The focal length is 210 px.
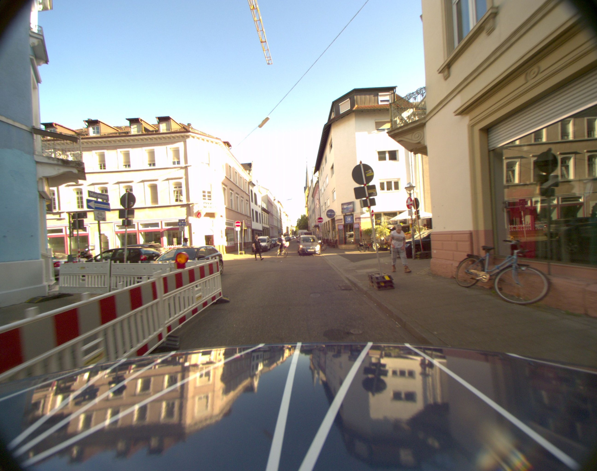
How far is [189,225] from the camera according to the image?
19622mm

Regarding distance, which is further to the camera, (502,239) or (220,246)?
(220,246)

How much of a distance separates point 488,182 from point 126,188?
84.3 ft

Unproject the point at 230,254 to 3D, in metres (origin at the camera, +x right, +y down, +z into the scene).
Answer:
(-7.27, 1.74, 21.93)

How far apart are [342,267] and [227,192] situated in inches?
704

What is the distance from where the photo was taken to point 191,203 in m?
19.4

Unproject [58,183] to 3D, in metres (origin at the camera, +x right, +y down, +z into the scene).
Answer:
(-8.96, -2.01, 7.80)

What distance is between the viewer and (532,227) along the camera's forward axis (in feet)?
13.7

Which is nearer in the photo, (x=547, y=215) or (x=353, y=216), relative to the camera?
(x=547, y=215)

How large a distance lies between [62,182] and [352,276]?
11531 mm

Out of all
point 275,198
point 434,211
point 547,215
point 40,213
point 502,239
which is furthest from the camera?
point 275,198

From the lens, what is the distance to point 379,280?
5.52m

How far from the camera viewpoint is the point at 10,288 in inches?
224

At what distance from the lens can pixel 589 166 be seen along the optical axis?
6.18m

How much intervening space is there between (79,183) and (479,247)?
13434mm

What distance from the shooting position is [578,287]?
3.12 m

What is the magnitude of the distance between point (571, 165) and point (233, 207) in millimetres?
25557

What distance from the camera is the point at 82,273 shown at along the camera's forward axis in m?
6.20

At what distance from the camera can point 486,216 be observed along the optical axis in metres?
4.46

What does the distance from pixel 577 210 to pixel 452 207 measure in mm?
1935

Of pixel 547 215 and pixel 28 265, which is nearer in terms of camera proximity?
pixel 547 215

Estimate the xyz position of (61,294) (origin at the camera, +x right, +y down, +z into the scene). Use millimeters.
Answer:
(-7299, 1724, 6426)

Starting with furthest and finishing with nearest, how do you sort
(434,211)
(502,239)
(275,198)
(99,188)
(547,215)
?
(275,198)
(99,188)
(434,211)
(502,239)
(547,215)
